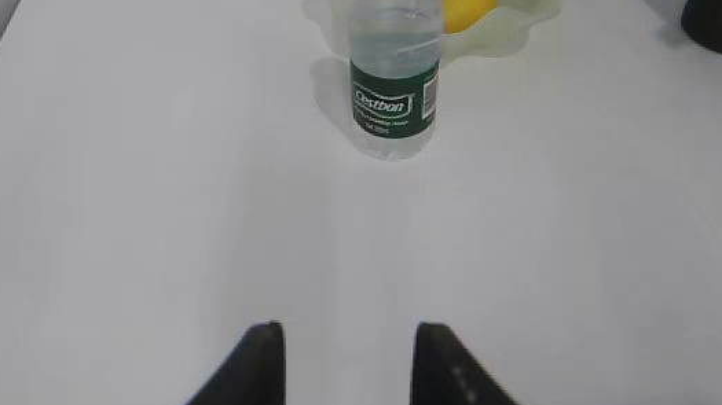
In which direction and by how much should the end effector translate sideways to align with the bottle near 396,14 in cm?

3.4 centimeters right

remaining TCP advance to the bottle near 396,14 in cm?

30.5 centimeters

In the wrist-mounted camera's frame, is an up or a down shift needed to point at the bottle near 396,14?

Up

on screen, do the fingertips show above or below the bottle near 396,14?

Below

